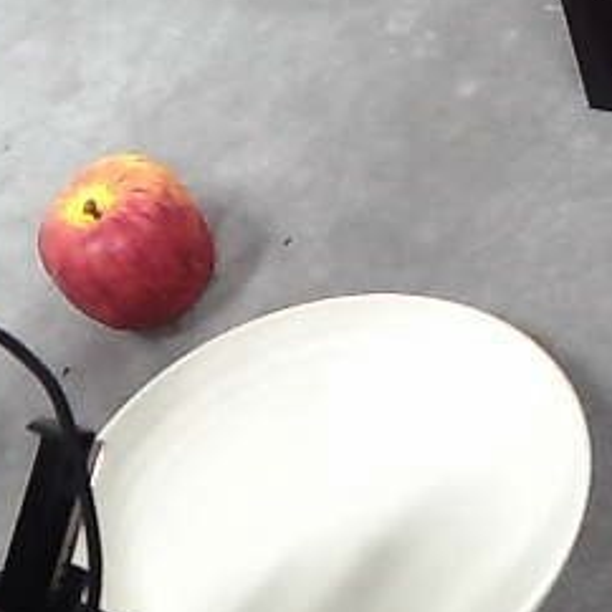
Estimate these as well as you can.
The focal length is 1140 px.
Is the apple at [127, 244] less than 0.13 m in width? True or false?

True

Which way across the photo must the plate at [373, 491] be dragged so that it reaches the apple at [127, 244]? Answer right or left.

left

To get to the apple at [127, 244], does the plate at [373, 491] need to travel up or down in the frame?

up

